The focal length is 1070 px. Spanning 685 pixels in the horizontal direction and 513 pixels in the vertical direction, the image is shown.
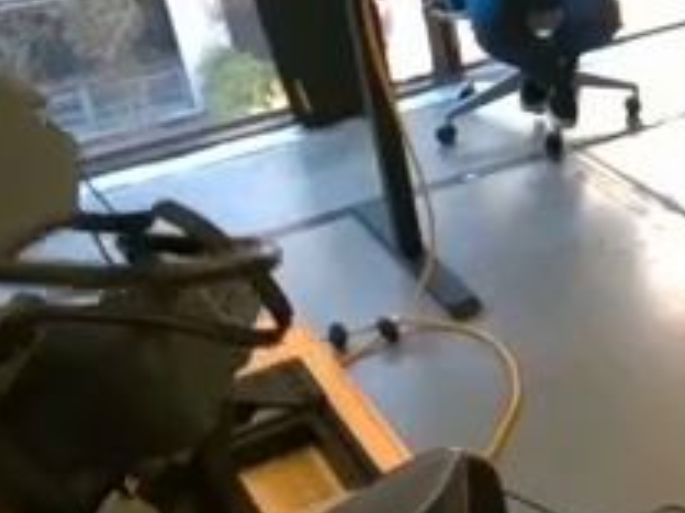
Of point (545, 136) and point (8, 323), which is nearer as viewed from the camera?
point (8, 323)

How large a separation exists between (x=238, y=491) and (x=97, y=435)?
2.83 inches

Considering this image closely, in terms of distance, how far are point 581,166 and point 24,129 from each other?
316.1 centimetres

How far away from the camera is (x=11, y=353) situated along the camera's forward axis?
0.343m

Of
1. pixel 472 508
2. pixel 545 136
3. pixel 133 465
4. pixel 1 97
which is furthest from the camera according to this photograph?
pixel 545 136

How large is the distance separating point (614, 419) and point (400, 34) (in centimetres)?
218.2

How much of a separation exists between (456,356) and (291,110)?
1625 mm

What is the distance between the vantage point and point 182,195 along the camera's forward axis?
3709 millimetres

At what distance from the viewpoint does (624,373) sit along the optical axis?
7.425ft

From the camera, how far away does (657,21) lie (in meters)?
4.270

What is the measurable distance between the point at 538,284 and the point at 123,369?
244.1cm

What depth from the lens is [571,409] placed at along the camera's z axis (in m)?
2.182

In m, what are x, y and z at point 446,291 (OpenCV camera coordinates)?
(0.265, 0.087, 2.714)

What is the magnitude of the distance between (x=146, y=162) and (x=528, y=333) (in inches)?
73.84

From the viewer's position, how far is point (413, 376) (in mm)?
2437

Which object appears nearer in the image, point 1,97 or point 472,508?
point 1,97

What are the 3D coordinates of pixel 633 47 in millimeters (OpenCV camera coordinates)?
(1163, -852, 4208)

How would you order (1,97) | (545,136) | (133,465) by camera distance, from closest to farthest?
(1,97) → (133,465) → (545,136)

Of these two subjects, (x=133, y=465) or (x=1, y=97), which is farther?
(x=133, y=465)

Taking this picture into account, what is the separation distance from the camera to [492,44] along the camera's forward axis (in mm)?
3213

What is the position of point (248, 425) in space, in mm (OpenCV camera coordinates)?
(-56, 111, 735)

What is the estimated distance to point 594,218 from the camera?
3011 millimetres

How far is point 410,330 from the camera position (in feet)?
8.609
